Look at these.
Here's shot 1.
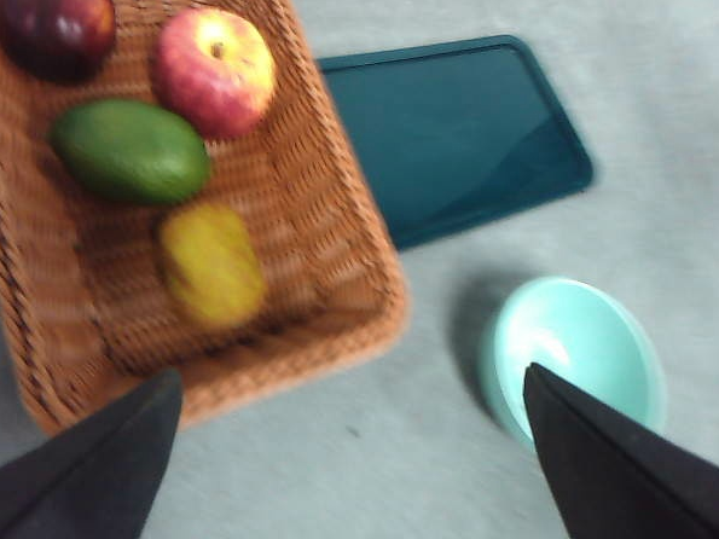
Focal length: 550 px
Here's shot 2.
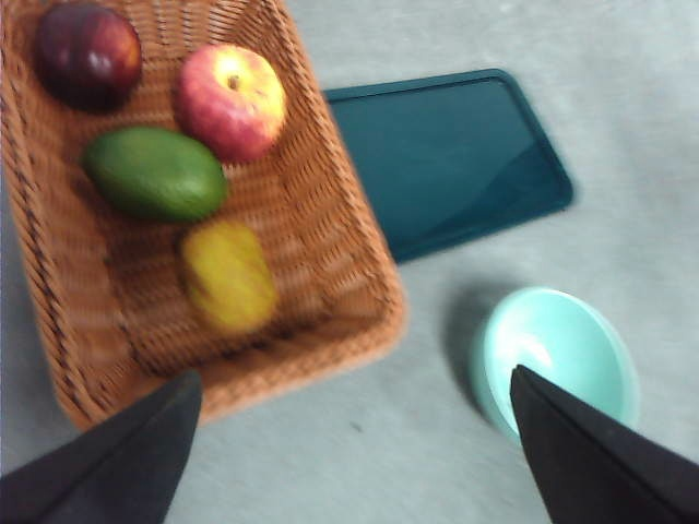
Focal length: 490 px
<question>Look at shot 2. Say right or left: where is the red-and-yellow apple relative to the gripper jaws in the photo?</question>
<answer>left</answer>
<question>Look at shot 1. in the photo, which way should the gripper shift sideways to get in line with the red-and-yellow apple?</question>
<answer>left</answer>
